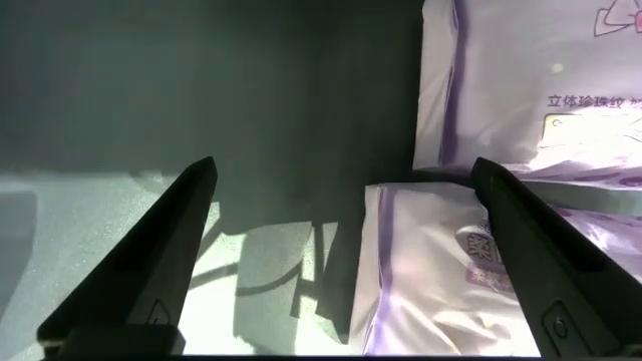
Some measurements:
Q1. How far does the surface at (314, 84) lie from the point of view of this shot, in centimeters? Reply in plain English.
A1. Measured from the camera, the surface at (314, 84) is 18 centimeters away.

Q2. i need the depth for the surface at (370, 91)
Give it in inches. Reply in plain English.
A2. In this image, the depth of the surface at (370, 91) is roughly 7 inches.

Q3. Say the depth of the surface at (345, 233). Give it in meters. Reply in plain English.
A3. The surface at (345, 233) lies at roughly 0.19 meters from the camera.

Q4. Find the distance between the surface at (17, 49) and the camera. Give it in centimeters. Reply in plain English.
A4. In camera coordinates, the surface at (17, 49) has a depth of 15 centimeters.

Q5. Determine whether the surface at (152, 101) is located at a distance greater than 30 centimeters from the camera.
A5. no

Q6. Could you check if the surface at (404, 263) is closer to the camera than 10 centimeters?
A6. no

